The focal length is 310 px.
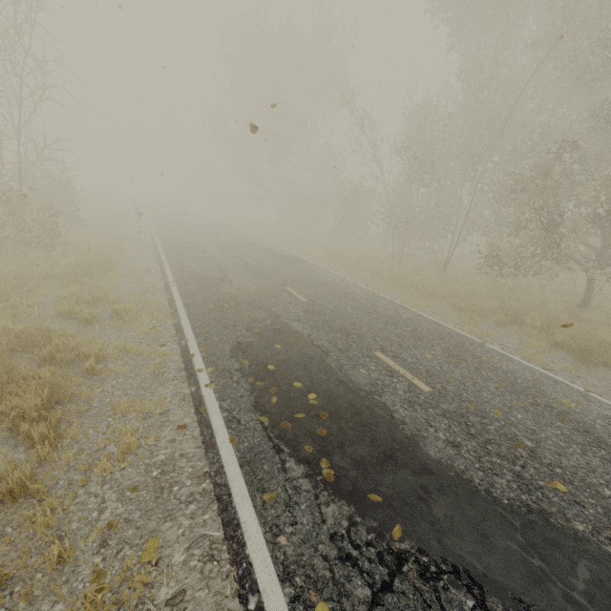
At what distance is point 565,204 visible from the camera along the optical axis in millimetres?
15023

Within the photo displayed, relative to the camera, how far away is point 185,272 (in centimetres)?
1155

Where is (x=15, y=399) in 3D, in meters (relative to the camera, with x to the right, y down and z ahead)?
(-3.78, 1.23, 3.98)

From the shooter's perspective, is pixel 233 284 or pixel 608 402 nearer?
pixel 608 402

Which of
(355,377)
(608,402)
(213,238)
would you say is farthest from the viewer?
(213,238)

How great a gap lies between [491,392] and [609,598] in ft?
10.7

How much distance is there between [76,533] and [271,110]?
30485 millimetres

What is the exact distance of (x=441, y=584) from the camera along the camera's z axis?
8.87 ft

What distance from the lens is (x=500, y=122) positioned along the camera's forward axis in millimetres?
13242

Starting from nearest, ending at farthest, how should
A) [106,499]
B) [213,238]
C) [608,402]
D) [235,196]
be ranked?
[106,499], [608,402], [213,238], [235,196]

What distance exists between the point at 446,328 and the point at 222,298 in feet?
21.9

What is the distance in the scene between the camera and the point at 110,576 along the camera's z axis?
106 inches

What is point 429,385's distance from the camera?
5.71 meters

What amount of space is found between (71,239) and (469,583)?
1951 centimetres

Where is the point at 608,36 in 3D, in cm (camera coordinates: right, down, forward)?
(978, -867, 986)

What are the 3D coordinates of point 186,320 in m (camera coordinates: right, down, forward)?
(-2.96, 0.37, 7.60)

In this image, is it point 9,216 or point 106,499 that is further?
point 9,216

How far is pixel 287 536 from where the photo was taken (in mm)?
3010

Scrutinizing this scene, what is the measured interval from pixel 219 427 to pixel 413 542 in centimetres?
270

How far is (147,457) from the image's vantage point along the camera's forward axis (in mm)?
3895

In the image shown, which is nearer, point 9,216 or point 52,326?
point 52,326

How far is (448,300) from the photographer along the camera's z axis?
1198 centimetres

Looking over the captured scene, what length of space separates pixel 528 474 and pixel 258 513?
3439mm
